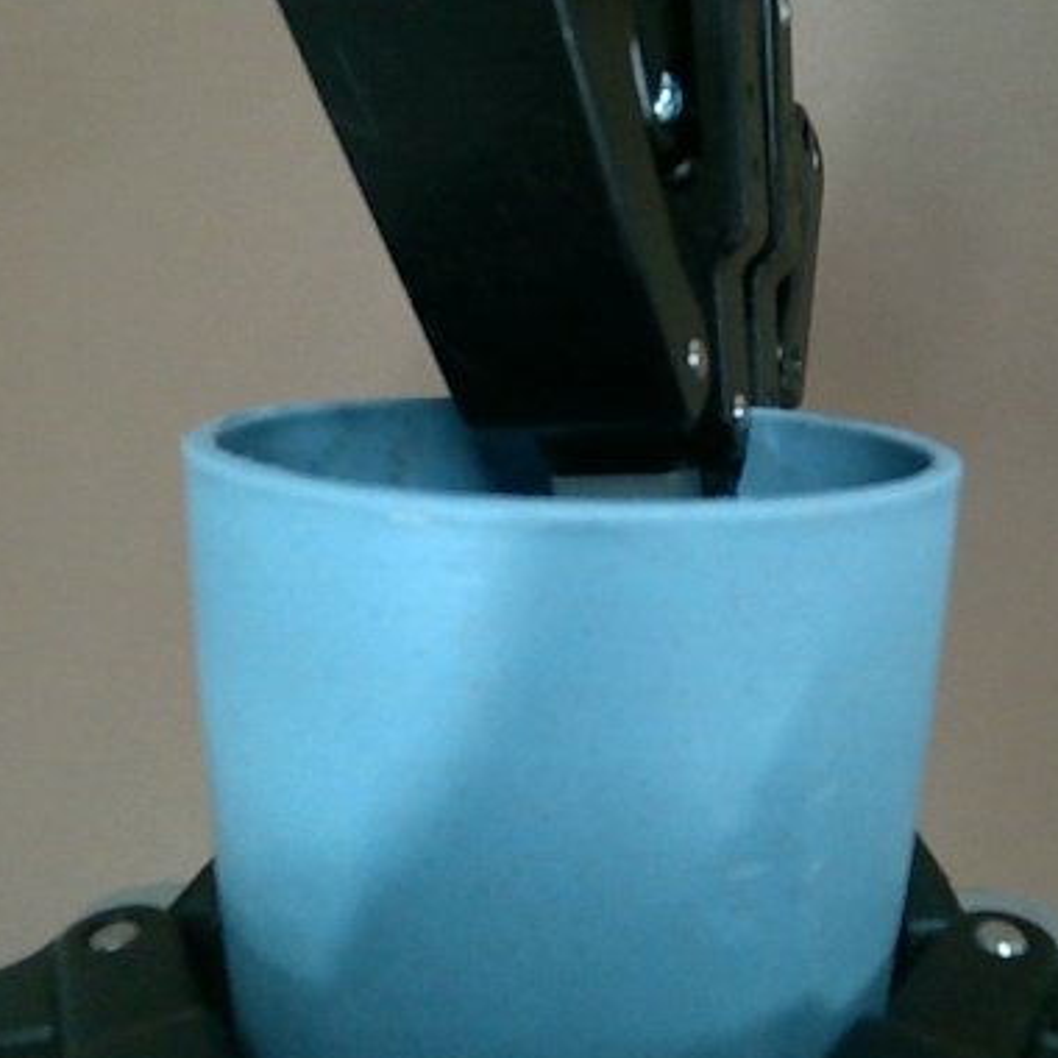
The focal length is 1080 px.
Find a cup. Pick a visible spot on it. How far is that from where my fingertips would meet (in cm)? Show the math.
Where the fingertips would meet: pixel (586, 851), depth ≈ 16.4 cm
Cup: pixel (569, 764), depth ≈ 8.7 cm
Forward = object depth - fingertip depth = 8.7 - 16.4 = -7.7 cm
Right of the fingertips ≈ 0.3 cm
Down from the fingertips ≈ -3.6 cm
Straight-line distance = sqrt(forward^2 + right^2 + down^2) = sqrt((-7.7)^2 + 0.3^2 + (-3.6)^2) = 8.5 cm
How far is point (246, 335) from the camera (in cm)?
48.0
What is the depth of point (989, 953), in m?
0.11
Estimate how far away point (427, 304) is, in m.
0.14
